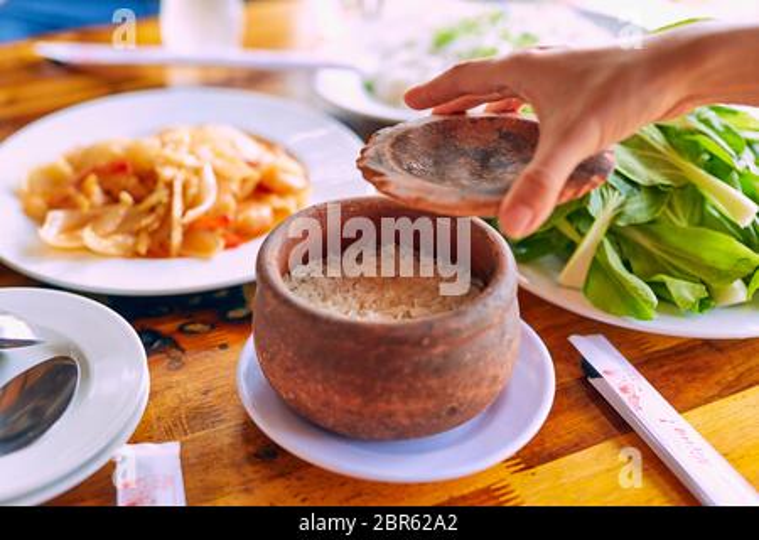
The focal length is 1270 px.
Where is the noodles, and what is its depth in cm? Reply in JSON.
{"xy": [164, 193], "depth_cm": 84.4}
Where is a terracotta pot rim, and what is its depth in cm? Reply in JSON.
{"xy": [405, 324], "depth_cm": 57.6}
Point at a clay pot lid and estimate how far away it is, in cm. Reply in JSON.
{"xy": [462, 162], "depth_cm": 63.0}
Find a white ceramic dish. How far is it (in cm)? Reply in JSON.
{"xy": [417, 451], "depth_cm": 61.1}
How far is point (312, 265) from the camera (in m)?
0.65
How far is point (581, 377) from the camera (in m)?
0.69
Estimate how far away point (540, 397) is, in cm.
63.7
